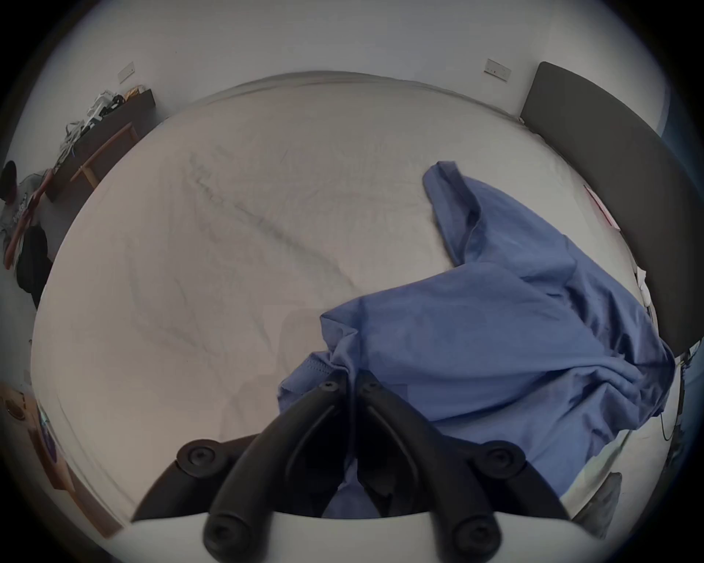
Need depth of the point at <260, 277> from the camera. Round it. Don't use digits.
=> six inches
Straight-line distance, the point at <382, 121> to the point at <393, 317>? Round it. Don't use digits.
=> fifteen inches
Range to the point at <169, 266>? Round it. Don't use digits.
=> six inches
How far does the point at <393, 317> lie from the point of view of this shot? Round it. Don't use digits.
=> six inches
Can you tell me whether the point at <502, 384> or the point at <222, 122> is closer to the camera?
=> the point at <502, 384>
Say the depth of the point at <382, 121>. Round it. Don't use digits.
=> twelve inches
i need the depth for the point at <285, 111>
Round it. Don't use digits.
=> fourteen inches
